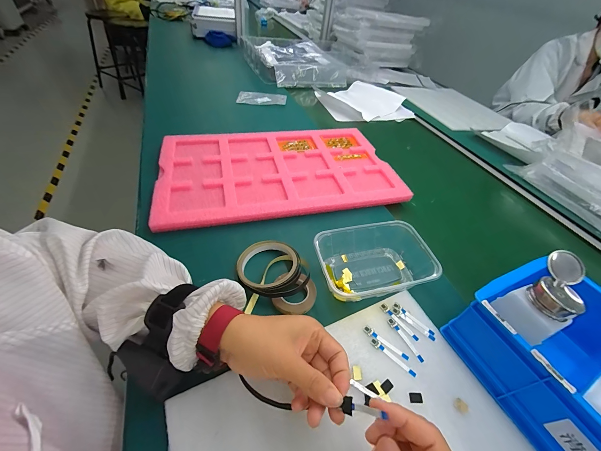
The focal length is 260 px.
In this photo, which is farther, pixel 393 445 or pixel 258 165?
pixel 258 165

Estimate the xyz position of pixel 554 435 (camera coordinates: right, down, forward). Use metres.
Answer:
(0.249, 0.206, 0.259)

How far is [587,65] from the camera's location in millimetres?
1020

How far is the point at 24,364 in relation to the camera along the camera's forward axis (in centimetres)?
22.9

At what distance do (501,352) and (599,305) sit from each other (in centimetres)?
19.1

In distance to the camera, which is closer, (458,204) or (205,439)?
(205,439)

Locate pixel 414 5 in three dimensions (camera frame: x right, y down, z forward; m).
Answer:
(0.630, -1.210, 1.452)

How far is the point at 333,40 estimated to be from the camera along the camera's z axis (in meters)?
1.35

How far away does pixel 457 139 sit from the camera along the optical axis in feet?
2.75

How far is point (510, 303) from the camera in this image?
0.930ft

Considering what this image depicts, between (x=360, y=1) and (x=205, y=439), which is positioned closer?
(x=205, y=439)

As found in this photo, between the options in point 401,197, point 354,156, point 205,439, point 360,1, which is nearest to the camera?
point 205,439

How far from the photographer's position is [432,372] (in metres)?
0.31

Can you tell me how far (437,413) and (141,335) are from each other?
0.34m

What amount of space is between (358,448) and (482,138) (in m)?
0.92

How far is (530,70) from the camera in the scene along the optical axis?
1012mm

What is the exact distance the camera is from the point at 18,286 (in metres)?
0.23

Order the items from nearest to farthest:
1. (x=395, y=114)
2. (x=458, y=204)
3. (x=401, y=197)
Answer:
(x=401, y=197) < (x=458, y=204) < (x=395, y=114)

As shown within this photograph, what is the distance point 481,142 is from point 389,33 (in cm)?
71.4

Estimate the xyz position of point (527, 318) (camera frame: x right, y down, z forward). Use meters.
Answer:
(0.235, 0.096, 0.273)

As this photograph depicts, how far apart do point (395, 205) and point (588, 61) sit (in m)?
1.16

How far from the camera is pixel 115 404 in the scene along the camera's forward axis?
0.29 meters

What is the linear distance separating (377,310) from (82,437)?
34.1cm
